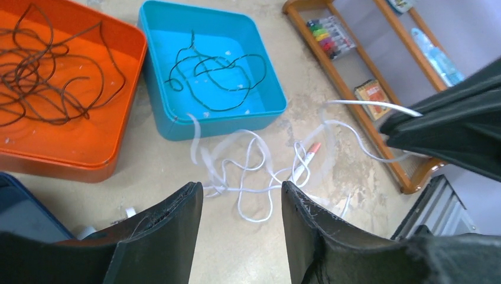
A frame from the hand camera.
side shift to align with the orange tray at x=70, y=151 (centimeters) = left 19
